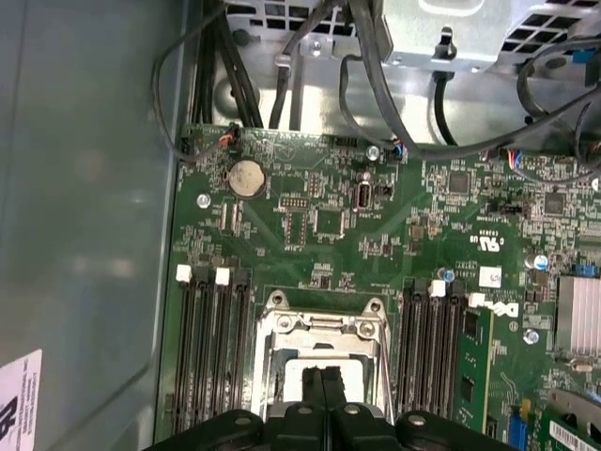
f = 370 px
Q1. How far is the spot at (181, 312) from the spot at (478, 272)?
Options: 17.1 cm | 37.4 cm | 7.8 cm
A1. 17.1 cm

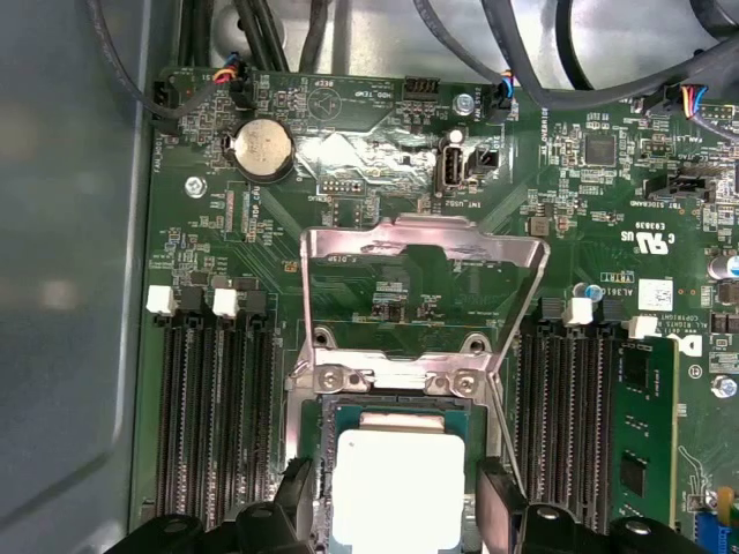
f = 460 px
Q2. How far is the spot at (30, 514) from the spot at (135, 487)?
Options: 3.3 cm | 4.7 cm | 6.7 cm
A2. 4.7 cm

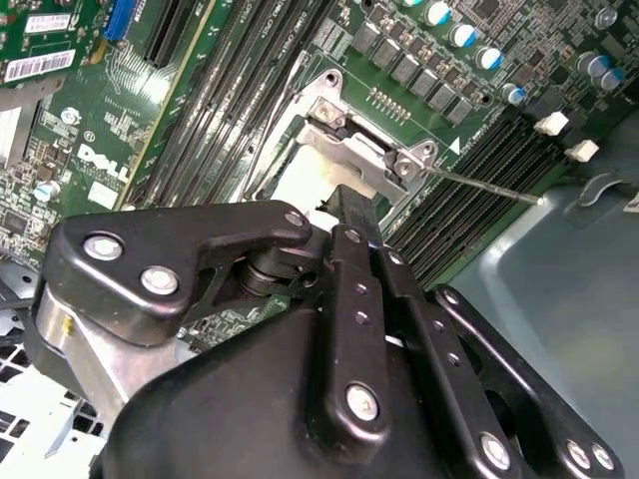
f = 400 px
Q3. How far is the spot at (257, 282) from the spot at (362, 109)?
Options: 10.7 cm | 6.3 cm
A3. 10.7 cm

